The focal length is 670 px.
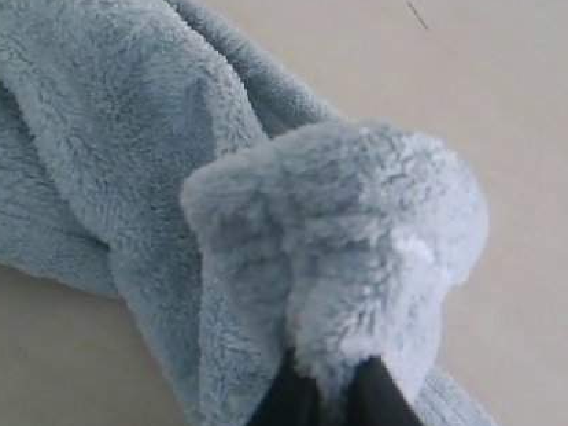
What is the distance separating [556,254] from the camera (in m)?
0.34

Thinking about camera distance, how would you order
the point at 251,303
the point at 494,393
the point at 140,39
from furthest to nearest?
the point at 494,393
the point at 140,39
the point at 251,303

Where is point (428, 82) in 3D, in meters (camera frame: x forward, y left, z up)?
(0.343, -0.074, 0.067)

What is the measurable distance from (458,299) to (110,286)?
6.28 inches

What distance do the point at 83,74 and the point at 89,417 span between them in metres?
0.13

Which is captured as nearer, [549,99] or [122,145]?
[122,145]

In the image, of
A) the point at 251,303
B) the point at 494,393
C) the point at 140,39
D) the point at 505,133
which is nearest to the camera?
the point at 251,303

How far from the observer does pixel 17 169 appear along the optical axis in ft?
0.81

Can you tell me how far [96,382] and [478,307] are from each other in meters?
0.17

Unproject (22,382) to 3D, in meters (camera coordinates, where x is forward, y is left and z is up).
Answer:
(0.261, 0.097, -0.063)

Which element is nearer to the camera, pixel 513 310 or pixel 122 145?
pixel 122 145

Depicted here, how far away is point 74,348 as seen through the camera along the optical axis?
0.882 ft

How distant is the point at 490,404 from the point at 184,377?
149mm

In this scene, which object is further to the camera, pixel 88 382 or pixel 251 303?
pixel 88 382

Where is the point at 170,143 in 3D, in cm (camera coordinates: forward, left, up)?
(24.6, 4.0, 2.5)

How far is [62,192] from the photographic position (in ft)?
0.80

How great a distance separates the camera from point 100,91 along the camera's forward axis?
24.5cm

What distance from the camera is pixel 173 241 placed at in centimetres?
24.6

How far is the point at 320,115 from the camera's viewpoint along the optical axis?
30.3 cm

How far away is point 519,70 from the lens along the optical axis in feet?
1.18

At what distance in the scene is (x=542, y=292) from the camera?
0.33 m

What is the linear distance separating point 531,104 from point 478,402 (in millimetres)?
161

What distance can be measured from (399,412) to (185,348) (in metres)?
0.16
